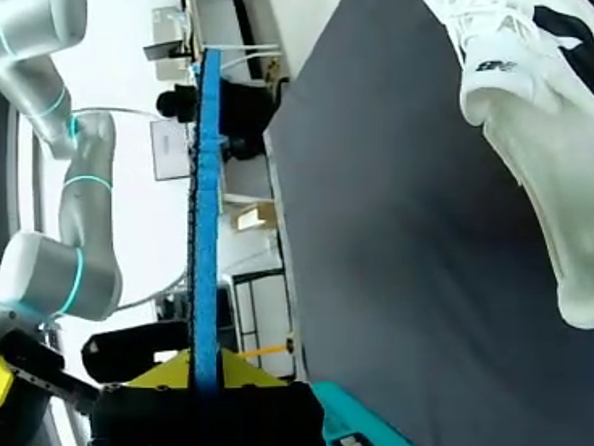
1. Is the gap between the camera and the insole at 207,294 smaller than 6.5 cm?
A. No
B. Yes
A. No
2. 530 cm: is pixel 104,99 farther than that from the camera?
A. No
B. Yes
A. No
3. From the camera, how far is pixel 433,209?
A. 25.2 cm
B. 38.4 cm
C. 16.5 cm
D. 58.7 cm
B. 38.4 cm
4. What's the camera depth reading for pixel 481,173?
A. 14.9 cm
B. 30.3 cm
B. 30.3 cm
5. Can you tell me whether pixel 52,424 or pixel 402,370 is closer to the camera?
A. pixel 402,370
B. pixel 52,424
A. pixel 402,370
